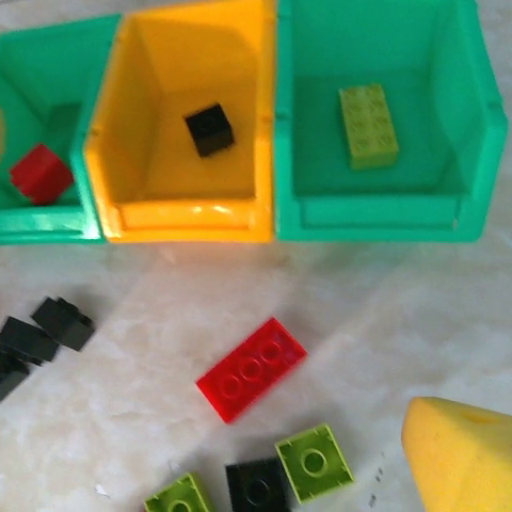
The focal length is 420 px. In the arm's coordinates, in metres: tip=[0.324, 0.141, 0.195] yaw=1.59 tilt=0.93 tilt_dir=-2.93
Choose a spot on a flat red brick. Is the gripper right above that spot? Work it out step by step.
Flat red brick: pixel (251, 368)
Going straight down, the gripper lands at: (275, 448)
Offset right in the image ~ -0.010 m
Offset up in the image ~ 0.045 m
Image right, in the arm's axes = (cos(yaw), sin(yaw)) = (cos(1.59), sin(1.59)) = (-0.019, 1.000)
Image up, in the arm's axes = (-sin(yaw), cos(yaw)) = (-1.000, -0.019)
Move = offset right * image right + offset up * image up = -0.010 * (-0.019, 1.000) + 0.045 * (-1.000, -0.019) = (-0.045, -0.011) m
New position = tip + move = (0.324, 0.141) + (-0.045, -0.011) = (0.279, 0.130) m
Length of the move = sqrt((-0.045)**2 + (-0.011)**2) = 0.046 m
Lined up (within 0.02 m)? 0.046 >= 0.02, so no
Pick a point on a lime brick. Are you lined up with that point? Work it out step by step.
Lime brick: pixel (368, 127)
Going straight down, the gripper lands at: (275, 448)
Offset right in the image ~ 0.088 m
Offset up in the image ~ 0.210 m
Image right, in the arm's axes = (cos(yaw), sin(yaw)) = (cos(1.59), sin(1.59)) = (-0.019, 1.000)
Image up, in the arm's axes = (-sin(yaw), cos(yaw)) = (-1.000, -0.019)
Move = offset right * image right + offset up * image up = 0.088 * (-0.019, 1.000) + 0.210 * (-1.000, -0.019) = (-0.212, 0.084) m
New position = tip + move = (0.324, 0.141) + (-0.212, 0.084) = (0.112, 0.225) m
Length of the move = sqrt((-0.212)**2 + 0.084**2) = 0.228 m
Lined up (within 0.02 m)? 0.228 >= 0.02, so no
